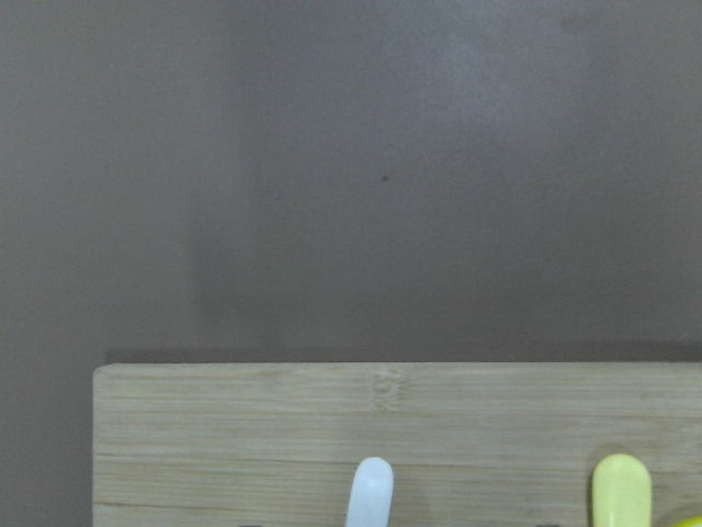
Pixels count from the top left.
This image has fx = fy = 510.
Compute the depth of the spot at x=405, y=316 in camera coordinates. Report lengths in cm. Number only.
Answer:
24.1
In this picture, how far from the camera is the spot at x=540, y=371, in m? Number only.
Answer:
0.217
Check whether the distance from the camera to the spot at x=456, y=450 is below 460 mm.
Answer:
yes
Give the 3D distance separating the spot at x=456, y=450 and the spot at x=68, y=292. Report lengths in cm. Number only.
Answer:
21.1
